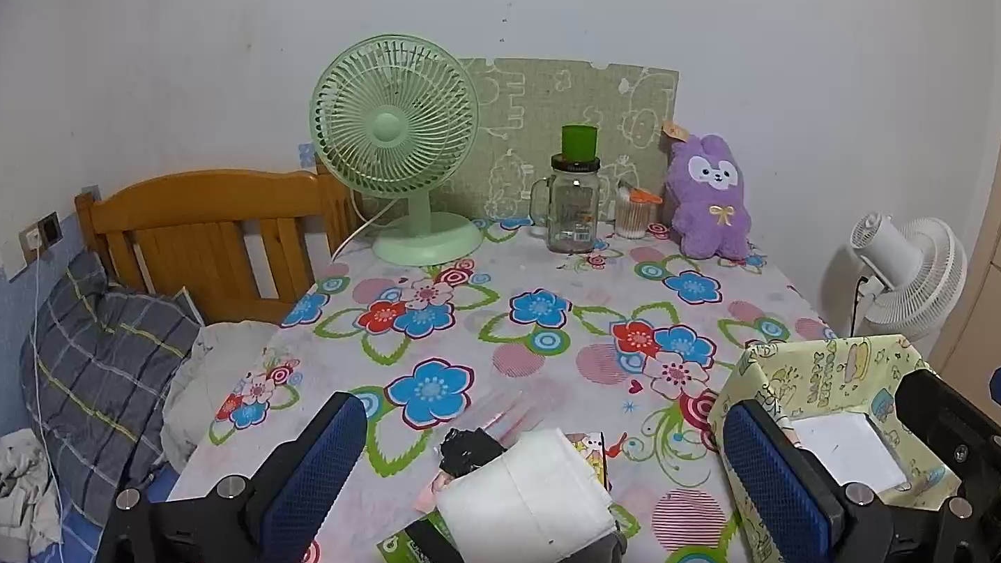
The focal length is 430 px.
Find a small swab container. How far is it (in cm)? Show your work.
Position in the image: (636, 212)
Edges: (615, 206), (656, 220)
Span in pixels = √((656 − 615)² + (220 − 206)²) = 43 px
Real span ≈ 7.4 cm
Distance from the camera = focal length × real span ÷ span in pixels = 430 × 7.4 ÷ 43 = 74.0 cm
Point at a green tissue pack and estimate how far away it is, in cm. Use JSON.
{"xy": [417, 554], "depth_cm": 21.4}
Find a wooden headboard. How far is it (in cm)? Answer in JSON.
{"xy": [211, 233], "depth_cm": 71.2}
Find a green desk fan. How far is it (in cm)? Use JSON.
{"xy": [396, 149], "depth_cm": 48.2}
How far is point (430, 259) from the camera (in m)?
0.61
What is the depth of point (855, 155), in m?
0.71
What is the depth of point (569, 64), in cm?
64.8
